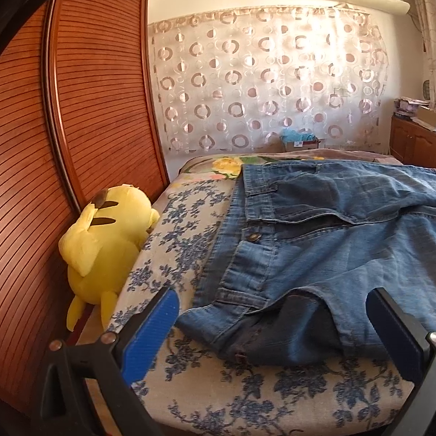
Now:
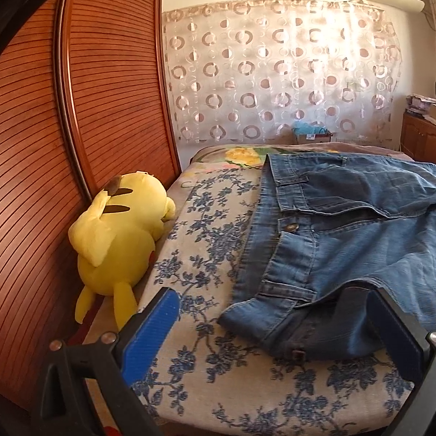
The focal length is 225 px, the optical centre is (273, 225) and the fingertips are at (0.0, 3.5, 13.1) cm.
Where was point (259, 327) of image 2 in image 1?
[209, 331]
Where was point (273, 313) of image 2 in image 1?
[225, 318]
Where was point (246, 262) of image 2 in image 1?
[207, 271]
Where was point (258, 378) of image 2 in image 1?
[210, 379]
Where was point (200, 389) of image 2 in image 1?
[159, 387]
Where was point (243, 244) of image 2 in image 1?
[208, 254]
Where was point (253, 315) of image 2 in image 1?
[205, 320]
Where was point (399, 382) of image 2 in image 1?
[352, 393]
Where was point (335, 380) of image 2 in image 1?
[282, 386]
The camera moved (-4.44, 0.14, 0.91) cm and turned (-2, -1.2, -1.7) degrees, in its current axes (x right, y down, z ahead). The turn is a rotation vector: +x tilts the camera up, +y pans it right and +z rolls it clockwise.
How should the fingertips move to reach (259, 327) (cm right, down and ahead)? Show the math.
In image 1: (209, 331)
Lens distortion: too large to triangulate
Depth by eye: about 17.4 cm
Right of the camera: about -1.2 cm
Down from the camera: about 8.5 cm
From the fingertips = (right, down, depth) - fingertips = (-1.2, 8.5, 17.4) - (0.0, 3.5, 13.1) = (-1.2, 5.0, 4.3) cm
Would the fingertips close on that exact spot? no
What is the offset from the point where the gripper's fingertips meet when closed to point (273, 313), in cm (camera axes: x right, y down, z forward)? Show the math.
In image 1: (225, 318)
Lens distortion: too large to triangulate
Depth by eye: about 19.3 cm
Right of the camera: about 0.0 cm
Down from the camera: about 8.0 cm
From the fingertips = (right, down, depth) - fingertips = (0.0, 8.0, 19.3) - (0.0, 3.5, 13.1) = (0.0, 4.5, 6.2) cm
Would the fingertips close on that exact spot? no
